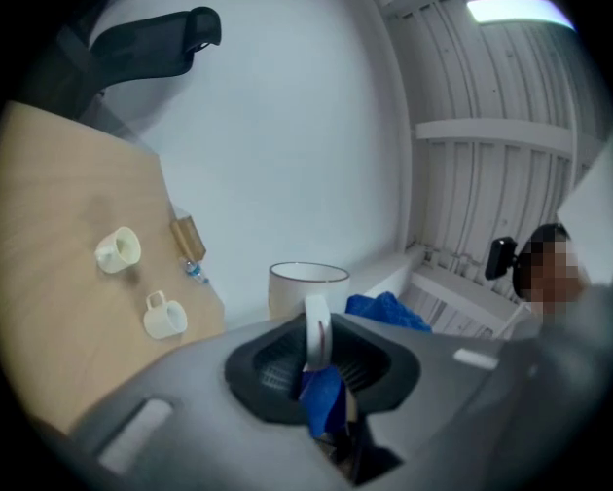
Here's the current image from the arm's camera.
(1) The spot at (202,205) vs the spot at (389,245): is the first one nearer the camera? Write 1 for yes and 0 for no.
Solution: 1
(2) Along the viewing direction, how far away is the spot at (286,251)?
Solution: From the viewpoint of this photo, the spot at (286,251) is 0.969 m away.
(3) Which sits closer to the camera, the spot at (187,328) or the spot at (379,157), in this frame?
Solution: Of the spot at (187,328) and the spot at (379,157), the shallower in depth is the spot at (187,328).
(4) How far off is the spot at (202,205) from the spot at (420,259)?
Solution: The Euclidean distance from the spot at (420,259) to the spot at (202,205) measures 2.124 m.
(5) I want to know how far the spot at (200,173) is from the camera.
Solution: As far as I can tell, the spot at (200,173) is 0.617 m from the camera.
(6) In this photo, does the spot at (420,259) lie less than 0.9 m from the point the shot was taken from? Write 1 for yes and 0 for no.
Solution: 0
